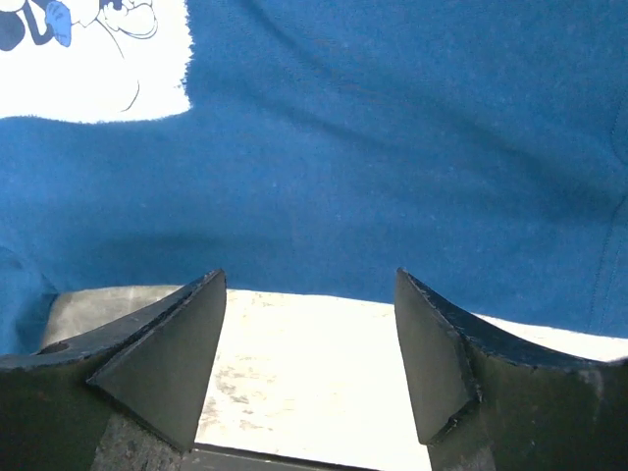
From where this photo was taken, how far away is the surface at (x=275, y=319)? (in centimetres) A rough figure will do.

28 centimetres or so.

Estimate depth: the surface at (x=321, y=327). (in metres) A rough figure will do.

About 0.27 metres.

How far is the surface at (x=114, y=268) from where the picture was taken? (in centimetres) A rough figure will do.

It's 29 centimetres away.

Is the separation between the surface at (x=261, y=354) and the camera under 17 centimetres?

Nope.

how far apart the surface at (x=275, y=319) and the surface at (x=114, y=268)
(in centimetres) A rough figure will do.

That's roughly 13 centimetres.

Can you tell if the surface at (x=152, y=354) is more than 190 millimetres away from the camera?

Nope.

